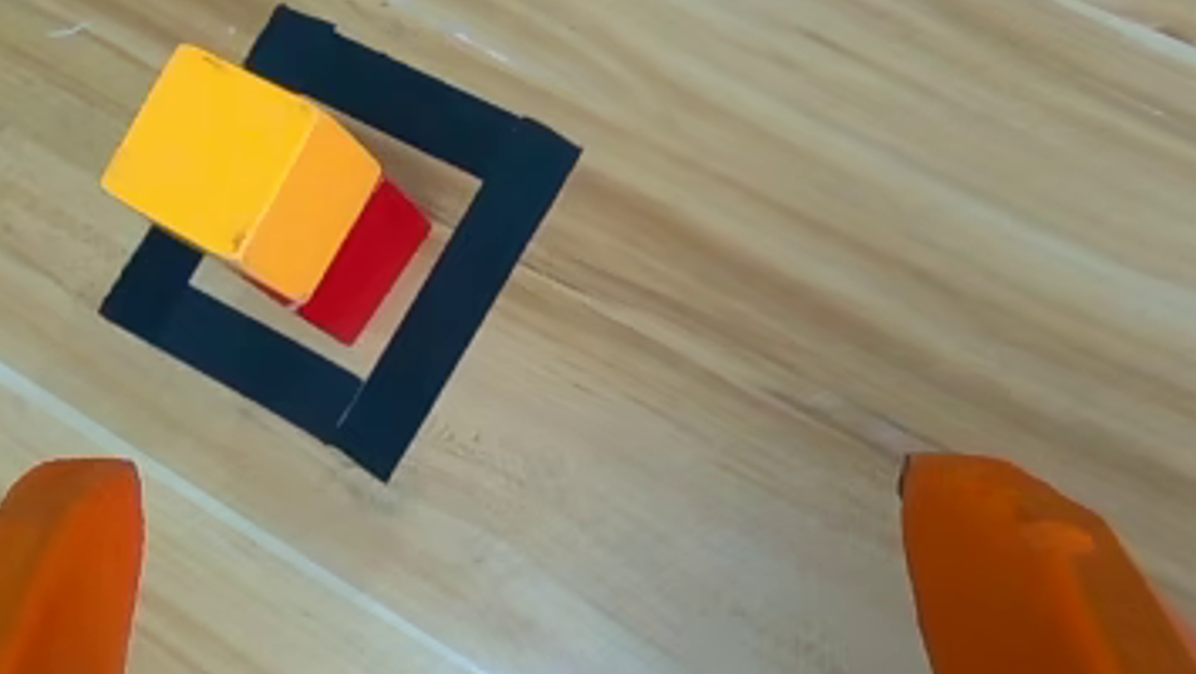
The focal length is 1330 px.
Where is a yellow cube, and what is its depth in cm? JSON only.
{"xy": [227, 163], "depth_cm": 28.4}
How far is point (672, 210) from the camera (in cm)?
34.0
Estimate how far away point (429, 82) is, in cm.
36.3
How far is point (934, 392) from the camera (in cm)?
31.6
